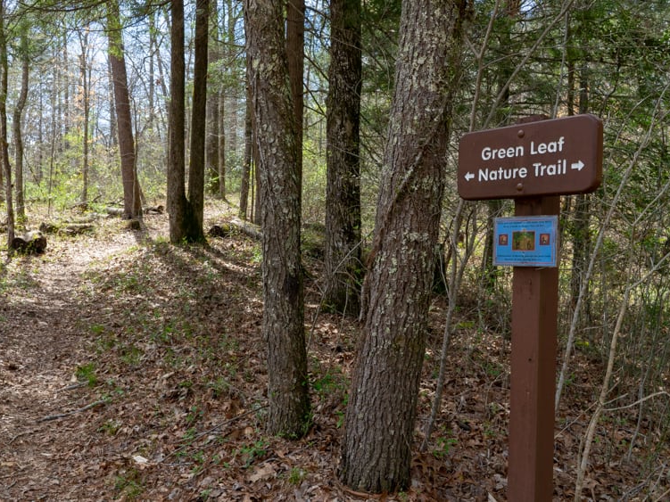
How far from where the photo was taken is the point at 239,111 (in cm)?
2142

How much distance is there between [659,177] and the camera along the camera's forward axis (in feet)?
16.6

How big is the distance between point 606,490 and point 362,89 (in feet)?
19.2

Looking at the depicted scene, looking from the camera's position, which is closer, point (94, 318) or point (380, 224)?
point (380, 224)

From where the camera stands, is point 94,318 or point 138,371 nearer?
point 138,371

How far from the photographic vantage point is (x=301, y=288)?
15.0ft

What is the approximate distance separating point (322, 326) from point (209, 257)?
15.5 ft

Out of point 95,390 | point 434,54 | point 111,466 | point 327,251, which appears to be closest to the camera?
point 434,54

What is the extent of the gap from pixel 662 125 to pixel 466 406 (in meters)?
3.36

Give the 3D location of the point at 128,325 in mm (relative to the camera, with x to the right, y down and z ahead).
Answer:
(-3342, 1213, 8342)

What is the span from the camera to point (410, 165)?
11.6 ft

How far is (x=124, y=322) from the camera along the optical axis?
8556 millimetres

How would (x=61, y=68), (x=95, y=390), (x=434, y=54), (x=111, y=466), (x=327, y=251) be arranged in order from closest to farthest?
1. (x=434, y=54)
2. (x=111, y=466)
3. (x=95, y=390)
4. (x=327, y=251)
5. (x=61, y=68)

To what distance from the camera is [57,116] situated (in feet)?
101

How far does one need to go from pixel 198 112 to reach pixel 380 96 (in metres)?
4.83

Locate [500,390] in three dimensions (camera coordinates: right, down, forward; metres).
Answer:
(1.94, 1.63, 6.14)

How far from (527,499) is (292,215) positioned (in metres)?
2.74

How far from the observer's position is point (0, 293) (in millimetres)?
9974

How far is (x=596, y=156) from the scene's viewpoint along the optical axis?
2.44m

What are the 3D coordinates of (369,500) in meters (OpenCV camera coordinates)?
(0.24, 1.76, 3.68)

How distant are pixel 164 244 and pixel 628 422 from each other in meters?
10.3

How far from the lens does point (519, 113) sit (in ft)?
25.3

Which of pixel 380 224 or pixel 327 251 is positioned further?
pixel 327 251
